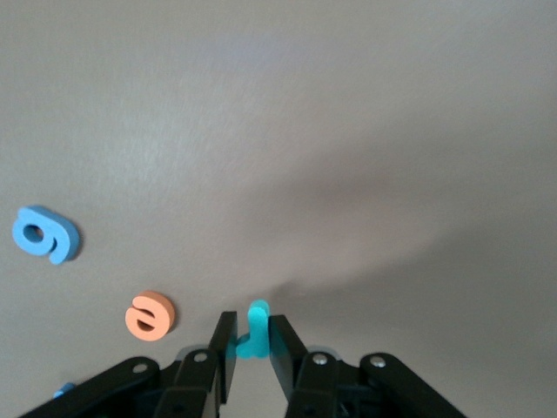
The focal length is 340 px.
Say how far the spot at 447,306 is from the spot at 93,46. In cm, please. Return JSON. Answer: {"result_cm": 23.2}
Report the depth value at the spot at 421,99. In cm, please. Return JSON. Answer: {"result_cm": 16.6}
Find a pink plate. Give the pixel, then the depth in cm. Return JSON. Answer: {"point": null, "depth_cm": null}
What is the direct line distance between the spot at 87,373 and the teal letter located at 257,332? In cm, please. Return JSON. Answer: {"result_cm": 12.5}
